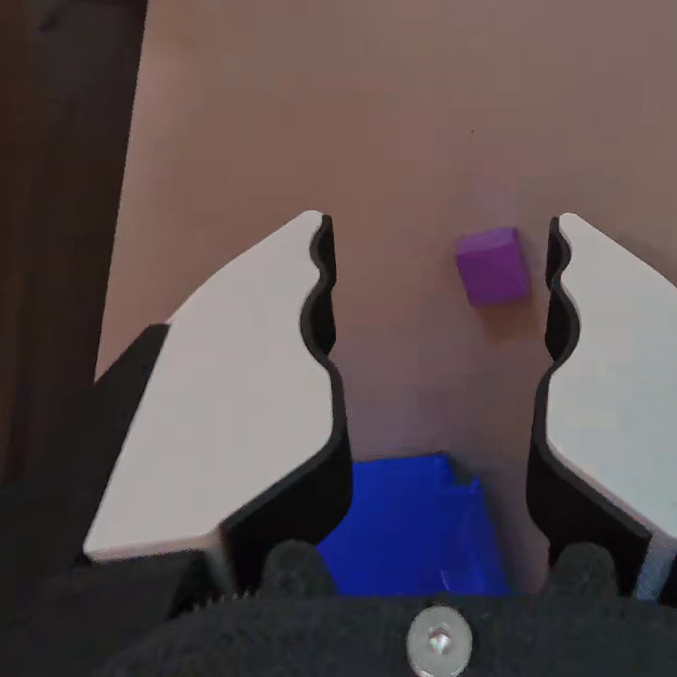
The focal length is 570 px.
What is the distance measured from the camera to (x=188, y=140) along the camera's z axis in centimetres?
22.2

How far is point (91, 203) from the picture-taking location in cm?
25.0

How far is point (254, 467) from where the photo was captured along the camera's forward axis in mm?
75

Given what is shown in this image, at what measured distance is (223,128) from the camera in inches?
8.44

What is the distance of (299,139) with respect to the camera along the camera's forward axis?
206 mm

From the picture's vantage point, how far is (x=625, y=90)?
15.7cm

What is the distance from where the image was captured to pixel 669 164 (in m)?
0.162

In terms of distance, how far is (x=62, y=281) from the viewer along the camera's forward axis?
275 mm

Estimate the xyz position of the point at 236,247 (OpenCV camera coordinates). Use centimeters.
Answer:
(-3.8, -4.0, 23.6)

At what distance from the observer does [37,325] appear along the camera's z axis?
0.292 m
